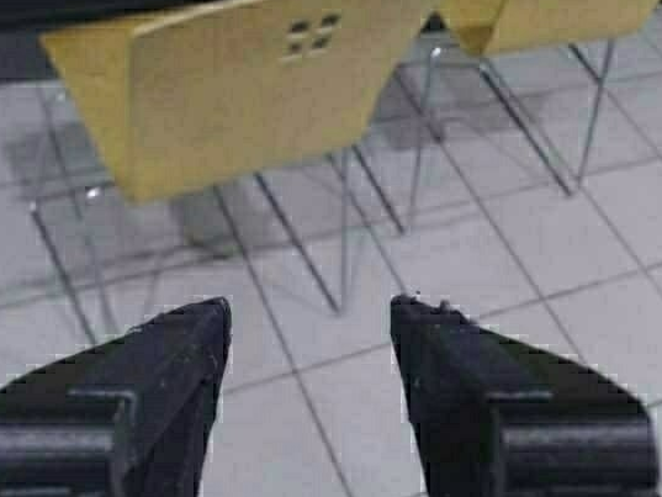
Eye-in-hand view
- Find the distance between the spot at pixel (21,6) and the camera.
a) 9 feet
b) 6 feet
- b)
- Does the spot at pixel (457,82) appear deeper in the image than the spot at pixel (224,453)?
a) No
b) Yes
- b)
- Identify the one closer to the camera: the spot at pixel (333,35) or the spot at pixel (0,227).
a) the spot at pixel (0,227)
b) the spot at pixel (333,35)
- b)
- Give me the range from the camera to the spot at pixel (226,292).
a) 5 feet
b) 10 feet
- a)
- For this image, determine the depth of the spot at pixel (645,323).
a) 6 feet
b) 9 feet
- a)
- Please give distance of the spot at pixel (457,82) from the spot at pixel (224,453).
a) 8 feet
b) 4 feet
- b)
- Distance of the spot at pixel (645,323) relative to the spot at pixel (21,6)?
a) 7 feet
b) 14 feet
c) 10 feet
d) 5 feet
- d)
